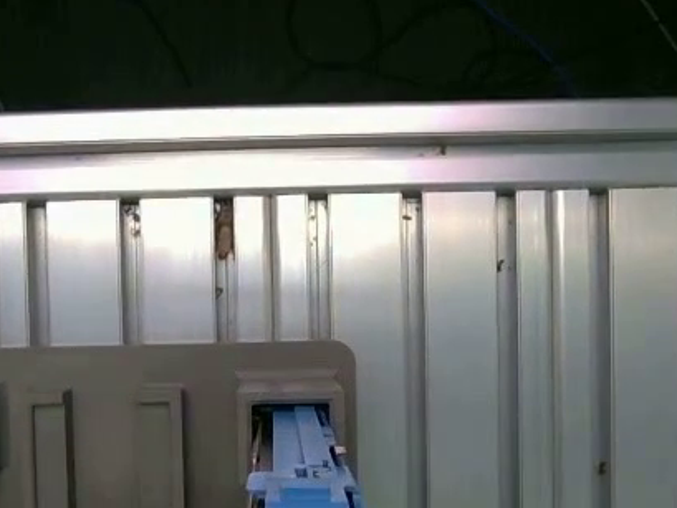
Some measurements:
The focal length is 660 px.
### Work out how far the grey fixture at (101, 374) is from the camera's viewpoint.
26.0 centimeters

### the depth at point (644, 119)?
29.6 centimeters

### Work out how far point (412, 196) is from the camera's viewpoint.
29.0 centimeters

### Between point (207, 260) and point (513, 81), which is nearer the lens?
Point (207, 260)

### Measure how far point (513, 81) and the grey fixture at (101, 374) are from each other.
105.7 centimeters

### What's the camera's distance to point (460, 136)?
29.0 centimeters

